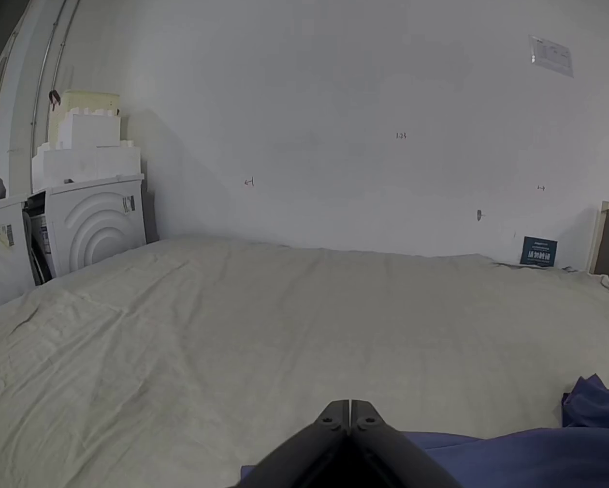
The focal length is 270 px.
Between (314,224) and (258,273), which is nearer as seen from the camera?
(258,273)

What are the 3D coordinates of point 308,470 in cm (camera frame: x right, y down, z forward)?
(-0.2, 6.2, 5.8)

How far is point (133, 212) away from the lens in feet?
4.032

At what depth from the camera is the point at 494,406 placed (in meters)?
0.240

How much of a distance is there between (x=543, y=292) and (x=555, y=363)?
1.206 ft

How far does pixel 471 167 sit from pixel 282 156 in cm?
76.4

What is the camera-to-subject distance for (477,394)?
0.266 m

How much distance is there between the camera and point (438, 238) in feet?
3.283

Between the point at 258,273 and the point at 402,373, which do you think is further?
the point at 258,273

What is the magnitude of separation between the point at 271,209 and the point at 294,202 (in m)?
0.108

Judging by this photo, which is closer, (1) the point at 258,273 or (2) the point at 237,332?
(2) the point at 237,332

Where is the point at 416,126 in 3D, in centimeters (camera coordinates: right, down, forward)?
(41.3, -46.8, 94.7)

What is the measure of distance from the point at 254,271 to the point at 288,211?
1.554ft

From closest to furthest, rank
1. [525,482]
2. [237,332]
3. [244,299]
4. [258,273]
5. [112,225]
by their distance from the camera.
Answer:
[525,482] → [237,332] → [244,299] → [258,273] → [112,225]

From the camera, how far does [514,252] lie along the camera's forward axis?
0.902 m

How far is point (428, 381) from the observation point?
1.003ft

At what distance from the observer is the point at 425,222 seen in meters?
1.007

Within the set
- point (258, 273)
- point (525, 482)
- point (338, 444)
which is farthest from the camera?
point (258, 273)

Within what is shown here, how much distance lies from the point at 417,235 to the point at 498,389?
81.9cm

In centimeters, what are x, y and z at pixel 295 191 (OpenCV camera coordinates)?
(-4.1, -22.2, 115.3)

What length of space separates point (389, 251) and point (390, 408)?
857mm

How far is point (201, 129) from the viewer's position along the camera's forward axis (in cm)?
123.8

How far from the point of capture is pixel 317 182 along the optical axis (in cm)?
111.5
